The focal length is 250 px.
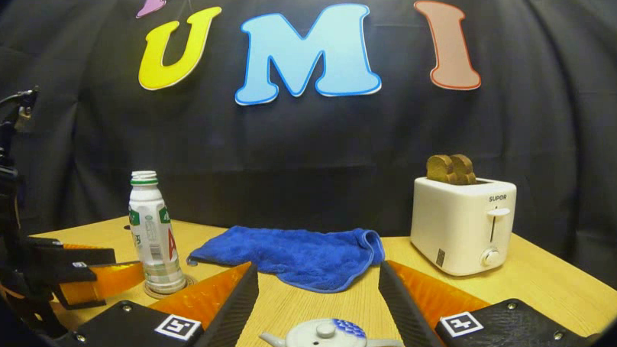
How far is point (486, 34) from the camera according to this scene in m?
0.471

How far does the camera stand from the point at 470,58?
1.611 feet

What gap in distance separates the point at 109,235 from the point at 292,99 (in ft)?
2.023

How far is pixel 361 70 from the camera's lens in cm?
51.0

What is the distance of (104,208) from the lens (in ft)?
1.931

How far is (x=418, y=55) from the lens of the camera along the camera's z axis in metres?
0.502

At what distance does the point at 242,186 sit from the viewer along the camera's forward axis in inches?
22.48

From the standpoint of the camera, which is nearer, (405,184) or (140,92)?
(405,184)

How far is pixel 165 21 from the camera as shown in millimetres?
589

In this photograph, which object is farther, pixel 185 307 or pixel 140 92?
pixel 140 92

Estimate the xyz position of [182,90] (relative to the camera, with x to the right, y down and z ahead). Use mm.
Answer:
(-352, -256, 573)

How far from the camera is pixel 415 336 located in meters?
0.072

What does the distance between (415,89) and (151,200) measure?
1.897ft

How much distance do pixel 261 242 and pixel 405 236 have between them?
0.324 meters

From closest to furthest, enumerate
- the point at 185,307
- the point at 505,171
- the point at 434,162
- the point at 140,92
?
1. the point at 185,307
2. the point at 434,162
3. the point at 505,171
4. the point at 140,92

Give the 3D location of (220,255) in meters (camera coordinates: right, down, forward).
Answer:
(-0.157, 0.168, 0.393)

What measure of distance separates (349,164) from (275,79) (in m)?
0.286
